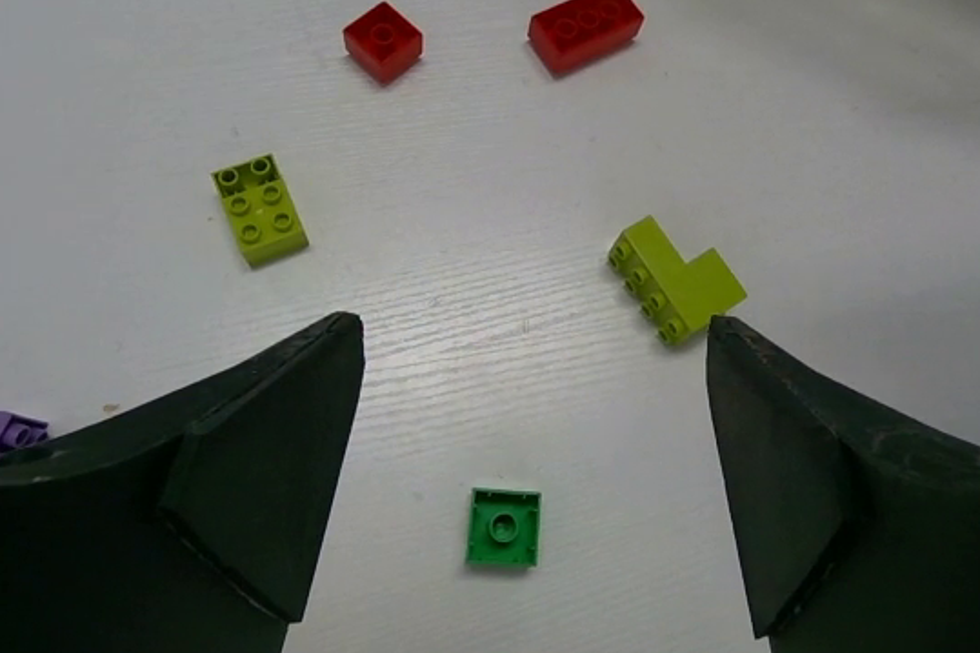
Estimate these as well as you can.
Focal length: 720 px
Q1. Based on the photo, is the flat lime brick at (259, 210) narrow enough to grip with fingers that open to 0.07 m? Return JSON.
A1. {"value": true}

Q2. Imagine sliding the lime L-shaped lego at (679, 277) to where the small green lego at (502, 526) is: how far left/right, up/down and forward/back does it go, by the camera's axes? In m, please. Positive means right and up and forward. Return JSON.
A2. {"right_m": -0.087, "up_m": -0.112, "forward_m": -0.042}

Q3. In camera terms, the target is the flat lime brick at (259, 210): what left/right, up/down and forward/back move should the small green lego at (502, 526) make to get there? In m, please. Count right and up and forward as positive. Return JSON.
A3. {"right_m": -0.124, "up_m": 0.146, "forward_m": 0.030}

